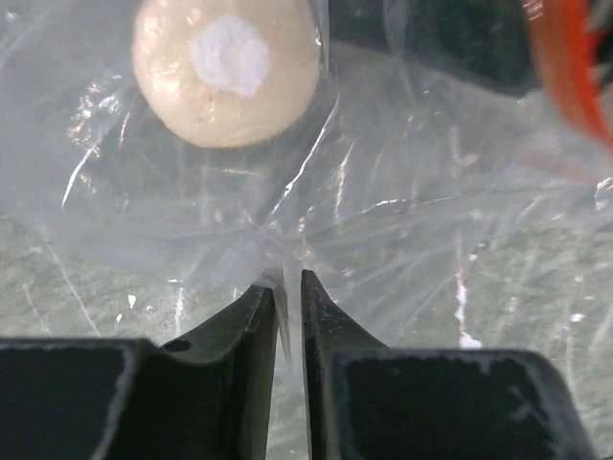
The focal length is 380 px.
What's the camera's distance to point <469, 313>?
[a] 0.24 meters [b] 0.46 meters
[a]
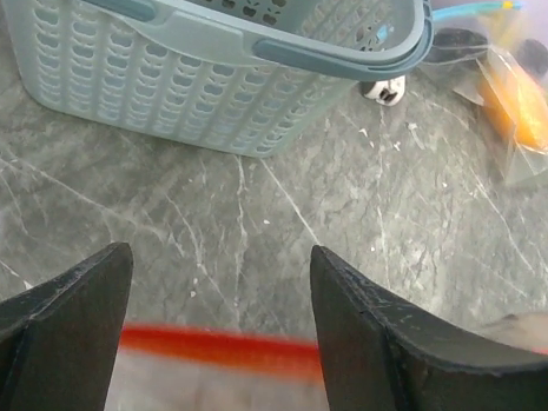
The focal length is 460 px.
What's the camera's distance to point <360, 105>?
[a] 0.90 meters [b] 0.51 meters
[b]
